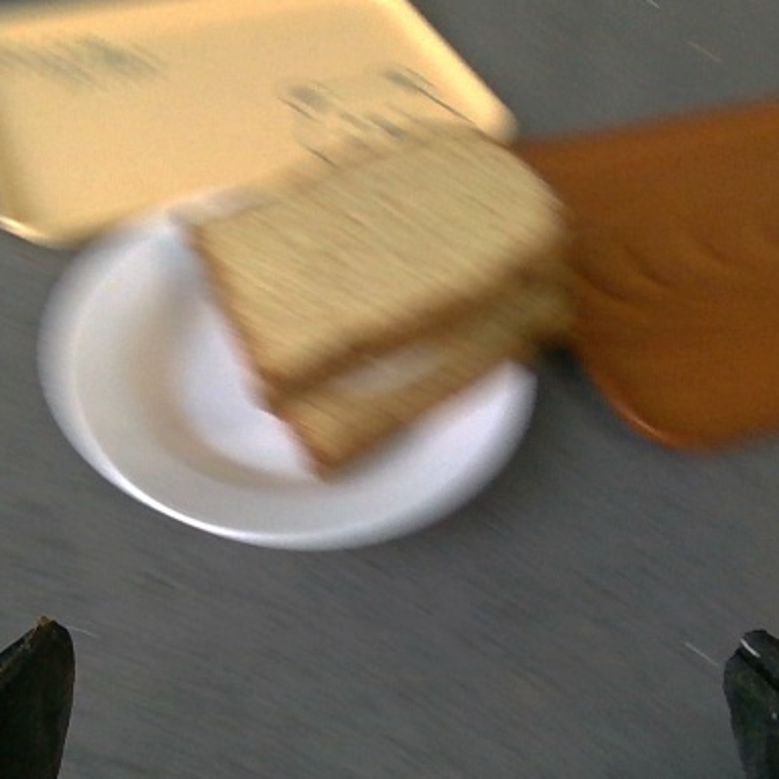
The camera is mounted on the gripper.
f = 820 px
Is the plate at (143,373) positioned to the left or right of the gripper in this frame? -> left
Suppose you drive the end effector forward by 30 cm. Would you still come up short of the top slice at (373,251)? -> no
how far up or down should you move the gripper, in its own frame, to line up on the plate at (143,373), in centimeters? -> down by 6.2 cm
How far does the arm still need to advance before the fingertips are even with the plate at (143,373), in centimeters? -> about 24.1 cm
